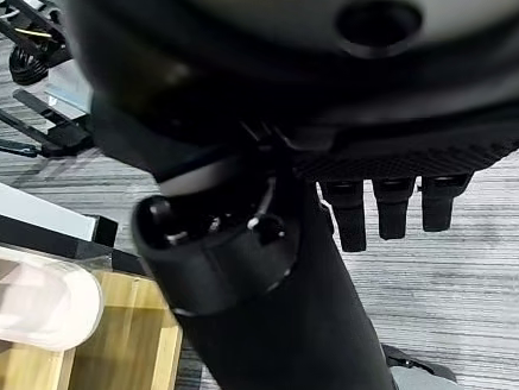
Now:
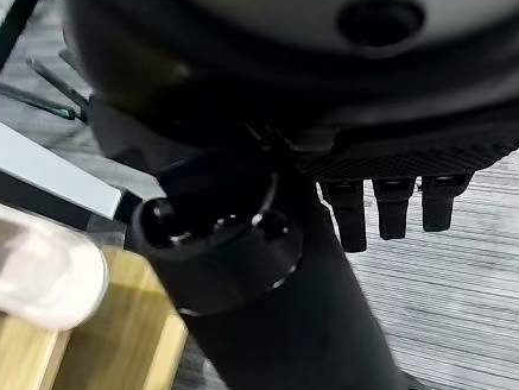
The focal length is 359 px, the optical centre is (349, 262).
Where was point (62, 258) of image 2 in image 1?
[58, 286]
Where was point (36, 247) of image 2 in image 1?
[31, 280]
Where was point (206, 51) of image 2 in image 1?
on the gripper
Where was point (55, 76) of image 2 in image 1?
[10, 116]
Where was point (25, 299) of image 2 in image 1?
[28, 328]
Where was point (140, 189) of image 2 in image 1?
[114, 214]
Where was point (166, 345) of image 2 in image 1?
[164, 357]
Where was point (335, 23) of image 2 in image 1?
on the gripper
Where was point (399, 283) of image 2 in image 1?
[373, 266]
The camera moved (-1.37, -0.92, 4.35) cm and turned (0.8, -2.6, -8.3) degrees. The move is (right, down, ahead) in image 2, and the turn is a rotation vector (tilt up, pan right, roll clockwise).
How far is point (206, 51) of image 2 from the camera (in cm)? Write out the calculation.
Match in image 1: it moves with the camera, so can't triangulate
Depth ≈ 4.4 cm
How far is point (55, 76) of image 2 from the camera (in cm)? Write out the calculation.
Match in image 1: (10, 116)
Lens distortion: small
Corrected for the turn = (10, 116) rotated by (-0.8, 2.6, 8.3) degrees = (64, 83)
Parallax in x = 64 − 55 = 9 px, too small to triangulate
Depth ≈ 84.2 cm
